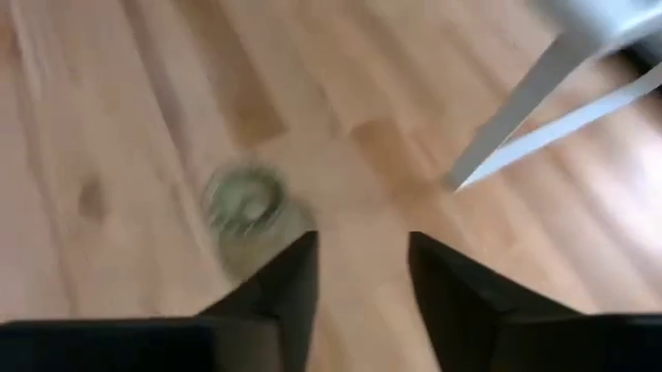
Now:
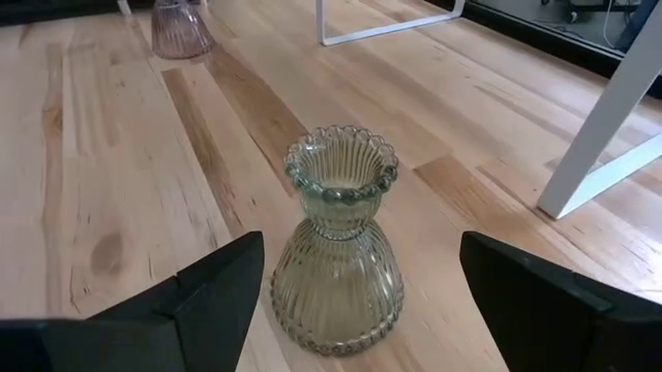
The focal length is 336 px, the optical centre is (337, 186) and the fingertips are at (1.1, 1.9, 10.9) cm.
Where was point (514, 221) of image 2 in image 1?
[423, 187]
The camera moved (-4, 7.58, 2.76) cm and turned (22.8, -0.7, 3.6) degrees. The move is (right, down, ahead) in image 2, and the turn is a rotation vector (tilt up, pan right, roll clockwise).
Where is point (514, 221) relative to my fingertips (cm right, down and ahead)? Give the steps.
Match in image 1: (423, 187)
Lens distortion: small
Corrected for the turn = (423, 187) rotated by (-22.8, 0.7, -3.6) degrees = (439, 322)
Parallax in y = 322 − 221 = 101 px
Pixels from centre = 322 − 186 = 136 px
Depth = (focal length × move down − pixels from centre × move ahead) ÷ parallax = (336 × 7.58 − 136 × 2.76) ÷ 101 = (2546.88 − 375.36) ÷ 101 = 2171.52 ÷ 101 = 21.5 cm
Right of the camera = (x − centre x) × depth ÷ focal length = (514 − 337) × 21.5 ÷ 336 = 11.3 cm
Down from the camera = (y − centre y) × depth ÷ focal length = (221 − 186) × 21.5 ÷ 336 = 2.2 cm
Offset = (right, down, depth) − fingertips = (11.3, 2.2, 21.5) − (1.1, 1.9, 10.9) = (10.2, 0.3, 10.6) cm
Would closing now pinch that exact spot? no
